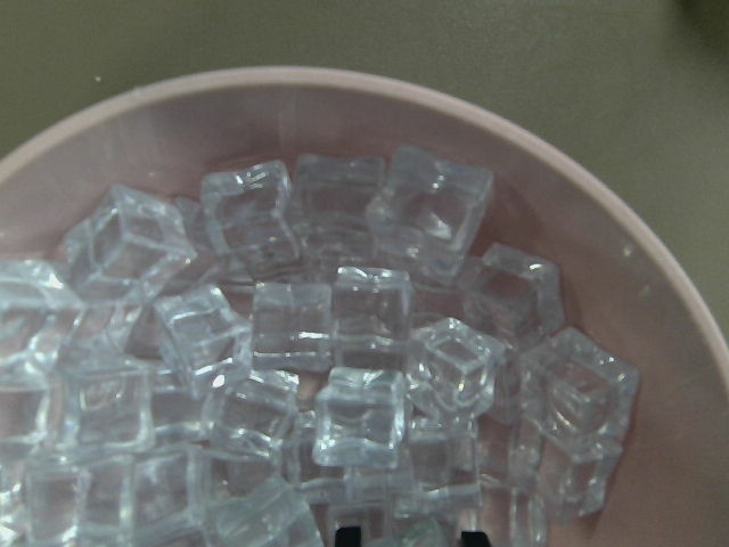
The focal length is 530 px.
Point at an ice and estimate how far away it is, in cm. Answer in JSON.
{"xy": [426, 211], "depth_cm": 12.8}
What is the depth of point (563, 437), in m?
0.15
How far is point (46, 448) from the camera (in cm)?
13.9
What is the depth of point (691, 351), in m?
0.11
